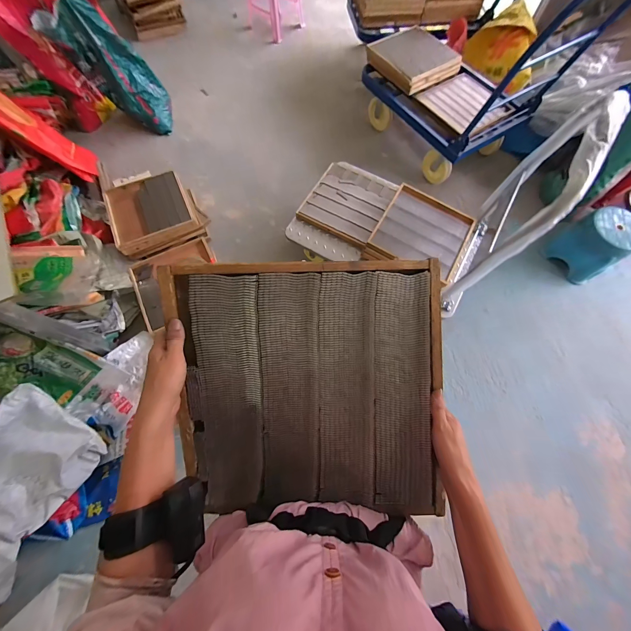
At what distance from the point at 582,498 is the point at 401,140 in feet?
7.301

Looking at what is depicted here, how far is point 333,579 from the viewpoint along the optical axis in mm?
218

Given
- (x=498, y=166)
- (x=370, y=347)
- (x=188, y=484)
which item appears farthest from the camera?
(x=498, y=166)

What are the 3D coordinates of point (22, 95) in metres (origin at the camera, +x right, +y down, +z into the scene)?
(-1.771, -1.330, 1.611)

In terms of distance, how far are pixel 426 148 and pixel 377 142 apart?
0.336 m

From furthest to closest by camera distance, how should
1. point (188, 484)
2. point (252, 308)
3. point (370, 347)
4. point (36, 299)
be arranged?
point (36, 299), point (370, 347), point (252, 308), point (188, 484)

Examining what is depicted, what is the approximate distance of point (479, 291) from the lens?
1388 millimetres

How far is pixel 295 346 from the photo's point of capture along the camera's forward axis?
0.400 metres

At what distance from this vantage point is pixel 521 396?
4.154 feet

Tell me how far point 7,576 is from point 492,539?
164.0cm

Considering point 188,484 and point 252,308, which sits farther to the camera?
point 252,308

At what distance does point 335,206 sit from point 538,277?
1.296 metres

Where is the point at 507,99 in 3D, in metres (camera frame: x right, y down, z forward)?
(1.075, -1.211, 1.495)

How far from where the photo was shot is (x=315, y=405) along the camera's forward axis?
420 millimetres

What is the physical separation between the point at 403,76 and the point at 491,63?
2.891ft

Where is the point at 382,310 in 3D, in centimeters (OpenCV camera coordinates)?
(10.3, -0.8, 41.1)

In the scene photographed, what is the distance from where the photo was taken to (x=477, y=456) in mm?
1185

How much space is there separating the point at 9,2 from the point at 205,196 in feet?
4.258

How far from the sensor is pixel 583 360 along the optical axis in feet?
4.345

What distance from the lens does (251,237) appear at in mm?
1610

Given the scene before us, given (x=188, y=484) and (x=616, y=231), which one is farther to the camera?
(x=616, y=231)

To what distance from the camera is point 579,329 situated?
4.420 ft

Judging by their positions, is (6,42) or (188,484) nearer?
(188,484)
